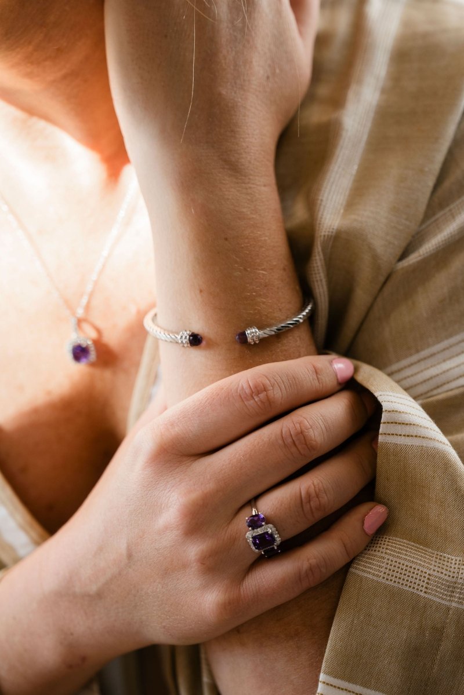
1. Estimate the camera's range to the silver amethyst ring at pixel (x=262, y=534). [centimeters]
approx. 25.8 cm
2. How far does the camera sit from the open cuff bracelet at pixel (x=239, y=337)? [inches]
approx. 10.9 in
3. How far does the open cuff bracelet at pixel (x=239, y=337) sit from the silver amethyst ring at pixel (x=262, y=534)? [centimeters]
approx. 7.2 cm
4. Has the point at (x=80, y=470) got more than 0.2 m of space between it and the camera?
yes
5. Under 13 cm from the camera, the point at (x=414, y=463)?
no
